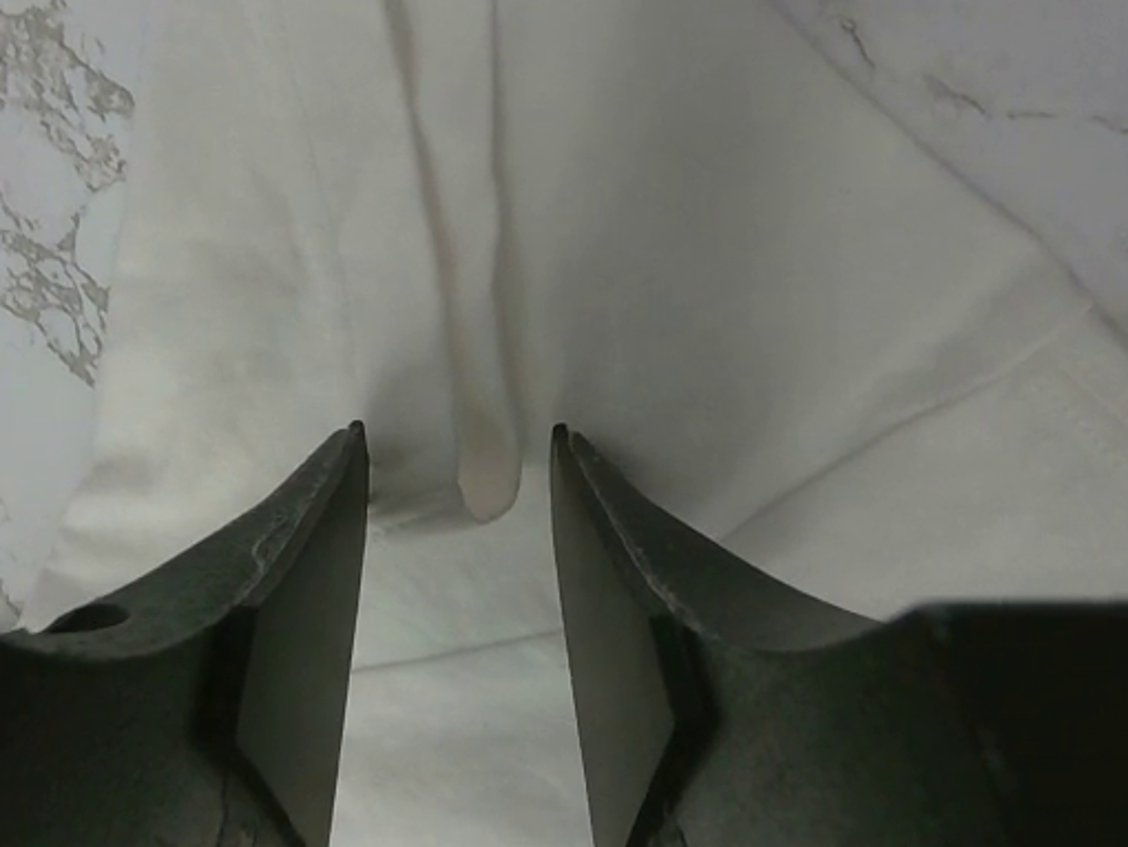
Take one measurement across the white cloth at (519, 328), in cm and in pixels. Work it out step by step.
Actual size ≈ 17.6 cm
Opposite edges: (111, 328), (1106, 328)
Apparent size = 1106 − 111 = 995 px
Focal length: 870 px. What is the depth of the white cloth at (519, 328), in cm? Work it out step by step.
Depth = focal length × actual size / apparent size = 870 × 17.6 / 995 = 15.4 cm
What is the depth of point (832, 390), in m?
0.137
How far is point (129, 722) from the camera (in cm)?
4.9
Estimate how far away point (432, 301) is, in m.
0.156
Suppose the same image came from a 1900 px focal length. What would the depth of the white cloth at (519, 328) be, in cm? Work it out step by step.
Depth = focal length × actual size / apparent size = 1900 × 17.6 / 995 = 33.6 cm
